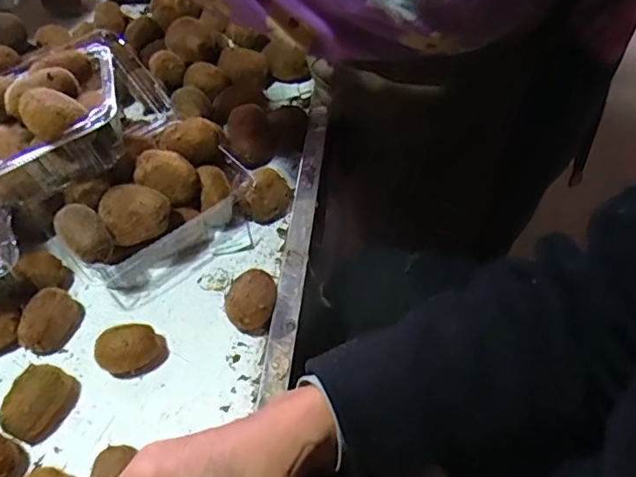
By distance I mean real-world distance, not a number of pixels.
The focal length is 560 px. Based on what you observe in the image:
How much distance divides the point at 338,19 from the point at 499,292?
0.202 metres

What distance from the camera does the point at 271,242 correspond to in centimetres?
52.4

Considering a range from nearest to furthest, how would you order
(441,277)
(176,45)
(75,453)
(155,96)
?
(75,453) < (441,277) < (155,96) < (176,45)

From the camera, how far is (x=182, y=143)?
503 mm

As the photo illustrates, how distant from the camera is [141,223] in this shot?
18.22 inches

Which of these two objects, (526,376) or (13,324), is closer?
(526,376)

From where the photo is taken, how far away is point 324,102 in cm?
61.1

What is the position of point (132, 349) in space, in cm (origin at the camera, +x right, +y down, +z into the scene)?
(-14.2, 8.5, 42.8)

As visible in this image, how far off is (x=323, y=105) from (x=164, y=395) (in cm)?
34.6

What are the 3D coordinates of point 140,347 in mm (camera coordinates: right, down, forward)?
(-137, 84, 430)

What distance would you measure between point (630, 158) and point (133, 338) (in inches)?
72.37

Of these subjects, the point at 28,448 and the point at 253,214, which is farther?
the point at 253,214

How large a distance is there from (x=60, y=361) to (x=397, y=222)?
0.365 meters

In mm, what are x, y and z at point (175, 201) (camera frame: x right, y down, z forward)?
(-125, -32, 490)

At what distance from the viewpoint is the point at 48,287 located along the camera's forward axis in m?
0.469

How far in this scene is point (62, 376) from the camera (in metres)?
0.429

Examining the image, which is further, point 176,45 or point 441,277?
point 176,45

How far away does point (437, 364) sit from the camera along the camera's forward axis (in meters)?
0.329

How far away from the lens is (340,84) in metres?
0.532

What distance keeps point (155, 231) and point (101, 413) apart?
149mm

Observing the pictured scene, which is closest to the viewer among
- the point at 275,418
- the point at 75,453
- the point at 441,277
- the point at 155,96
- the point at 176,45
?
the point at 275,418

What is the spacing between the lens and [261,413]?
32.0cm

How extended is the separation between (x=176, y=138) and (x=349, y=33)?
0.725ft
